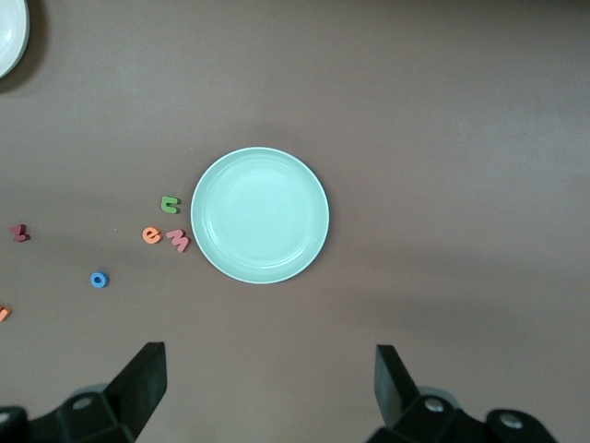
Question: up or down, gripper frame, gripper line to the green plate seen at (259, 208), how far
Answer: Up by 3.9 cm.

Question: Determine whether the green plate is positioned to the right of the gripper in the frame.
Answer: No.

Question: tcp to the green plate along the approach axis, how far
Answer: 37.2 cm.

